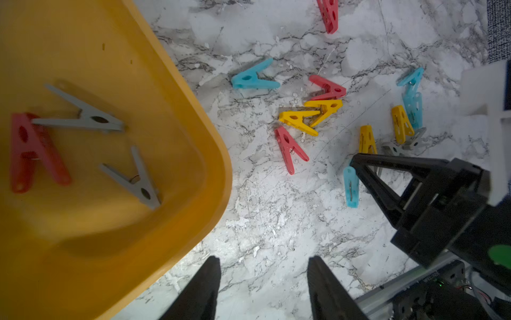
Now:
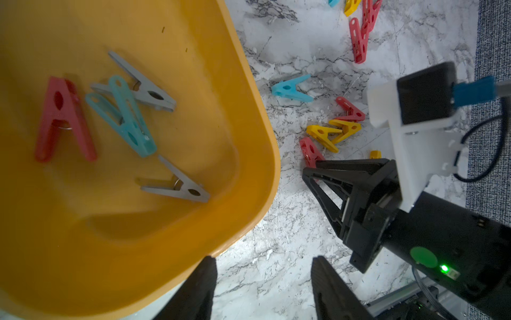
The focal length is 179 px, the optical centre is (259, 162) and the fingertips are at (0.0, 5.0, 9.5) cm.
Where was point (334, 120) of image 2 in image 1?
[309, 102]
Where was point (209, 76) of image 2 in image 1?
[158, 85]
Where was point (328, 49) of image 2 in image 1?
[292, 25]
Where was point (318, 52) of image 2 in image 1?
[280, 31]
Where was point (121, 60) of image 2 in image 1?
[60, 92]
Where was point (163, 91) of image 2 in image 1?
[107, 113]
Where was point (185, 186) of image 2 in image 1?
[139, 195]
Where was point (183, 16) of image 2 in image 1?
[118, 27]
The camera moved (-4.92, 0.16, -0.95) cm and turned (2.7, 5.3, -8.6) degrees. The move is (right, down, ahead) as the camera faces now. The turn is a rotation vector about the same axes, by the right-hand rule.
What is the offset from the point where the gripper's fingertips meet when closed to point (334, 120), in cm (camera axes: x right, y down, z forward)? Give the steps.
Same point in image 1: (309, 102)
Lens distortion: small
With the camera's turn undone = (309, 102) rotated by (-2.7, -5.3, 8.6) degrees = (298, 119)
Disparity in x = 298 − 334 = -36 px
Pixels from centre = 298 − 259 = 39 px
Depth = (focal length × move right − pixels from centre × move ahead) / disparity = (179 × (-4.92) − 39 × (-0.95)) / (-36) = (-880.68 − (-37.05)) / (-36) = -843.63 / (-36) = 23.4 cm
Right of the camera ≈ 9.7 cm
Down from the camera ≈ -5.2 cm
From the fingertips = (right, down, depth) − fingertips = (9.7, -5.2, 23.4) − (0.0, 5.0, 9.5) = (9.7, -10.2, 13.9) cm
Between the fingers? no
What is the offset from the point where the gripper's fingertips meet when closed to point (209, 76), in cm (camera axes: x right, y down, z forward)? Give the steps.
Same point in image 1: (158, 85)
Lens distortion: small
With the camera's turn undone = (158, 85) rotated by (-2.7, -5.3, 8.6) degrees = (150, 75)
Disparity in x = 150 − 209 = -59 px
Pixels from centre = 150 − 259 = -109 px
Depth = (focal length × move right − pixels from centre × move ahead) / disparity = (179 × (-4.92) − (-109) × (-0.95)) / (-59) = (-880.68 − 103.55) / (-59) = -984.23 / (-59) = 16.7 cm
Right of the camera ≈ -4.7 cm
Down from the camera ≈ -7.5 cm
From the fingertips = (right, down, depth) − fingertips = (-4.7, -7.5, 16.7) − (0.0, 5.0, 9.5) = (-4.7, -12.5, 7.2) cm
Between the fingers? no
